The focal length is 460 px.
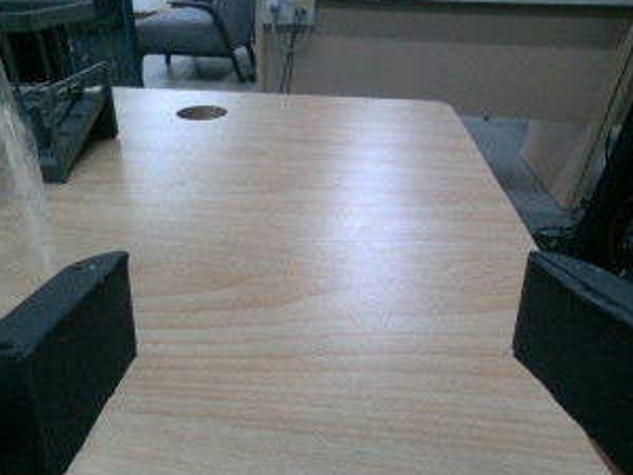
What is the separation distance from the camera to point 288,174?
32.6 centimetres

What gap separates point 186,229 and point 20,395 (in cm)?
20.2

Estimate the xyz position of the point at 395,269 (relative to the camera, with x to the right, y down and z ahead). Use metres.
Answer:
(0.039, 0.016, 0.231)

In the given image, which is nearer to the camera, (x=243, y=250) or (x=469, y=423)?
(x=469, y=423)

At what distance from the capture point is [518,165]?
208.7 centimetres

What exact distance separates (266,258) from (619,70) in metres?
1.69

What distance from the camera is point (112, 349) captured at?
81mm

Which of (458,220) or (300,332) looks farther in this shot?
(458,220)

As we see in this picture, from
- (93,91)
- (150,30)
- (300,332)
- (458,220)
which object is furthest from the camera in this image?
(150,30)

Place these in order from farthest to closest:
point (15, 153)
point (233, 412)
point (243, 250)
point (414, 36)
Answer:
point (414, 36)
point (243, 250)
point (233, 412)
point (15, 153)

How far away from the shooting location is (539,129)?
6.521 feet

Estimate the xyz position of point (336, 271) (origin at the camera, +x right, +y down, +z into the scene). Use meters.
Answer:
(0.009, 0.017, 0.227)

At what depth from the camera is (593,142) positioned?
5.363 ft

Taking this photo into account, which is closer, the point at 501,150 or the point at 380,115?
the point at 380,115

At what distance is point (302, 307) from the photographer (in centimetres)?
20.2

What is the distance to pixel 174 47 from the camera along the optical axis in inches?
115.53

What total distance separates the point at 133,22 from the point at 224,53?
1.37m

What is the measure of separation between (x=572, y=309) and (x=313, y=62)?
157.5 cm

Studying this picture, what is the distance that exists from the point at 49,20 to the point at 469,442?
0.32m

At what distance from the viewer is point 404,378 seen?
170 millimetres

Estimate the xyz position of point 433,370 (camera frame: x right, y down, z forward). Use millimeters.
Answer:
(44, 50, 175)

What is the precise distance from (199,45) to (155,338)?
3225 mm

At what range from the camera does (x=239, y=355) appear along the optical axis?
0.577 feet
